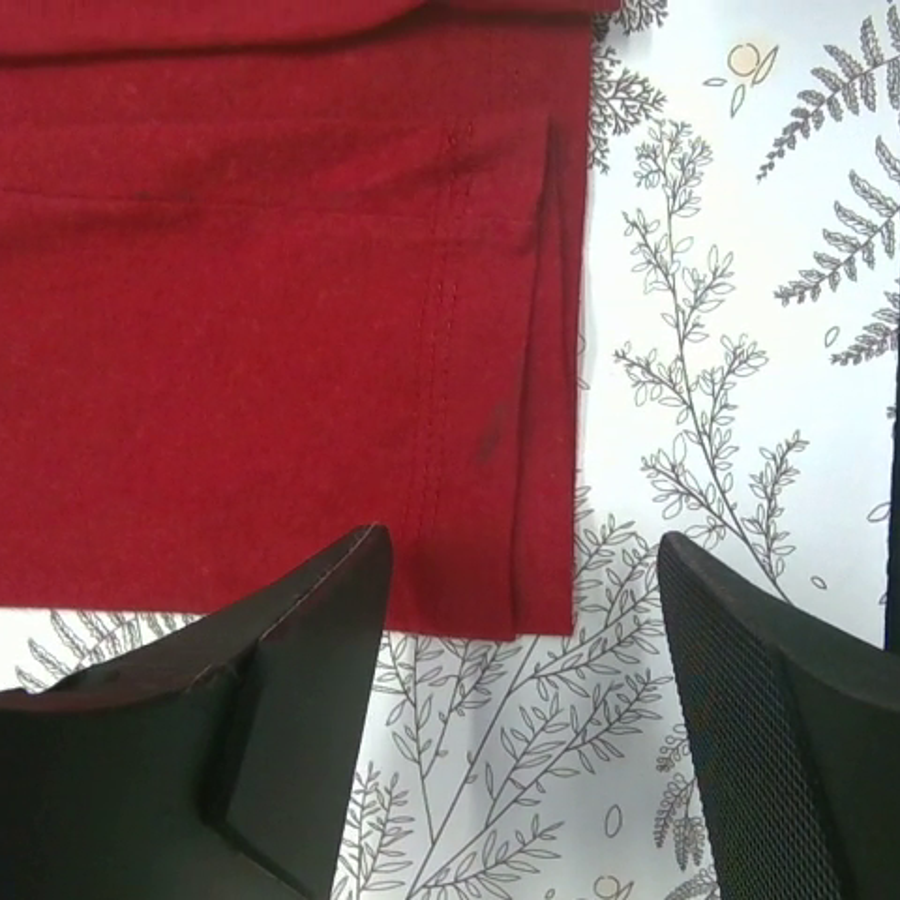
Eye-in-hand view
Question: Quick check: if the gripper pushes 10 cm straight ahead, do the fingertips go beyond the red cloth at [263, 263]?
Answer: yep

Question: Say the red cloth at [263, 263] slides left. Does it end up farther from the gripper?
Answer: yep

